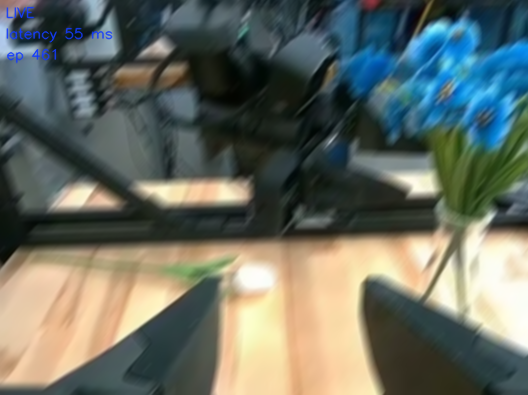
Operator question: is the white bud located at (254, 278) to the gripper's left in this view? yep
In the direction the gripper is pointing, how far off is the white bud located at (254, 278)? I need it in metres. Roughly 0.355 m.
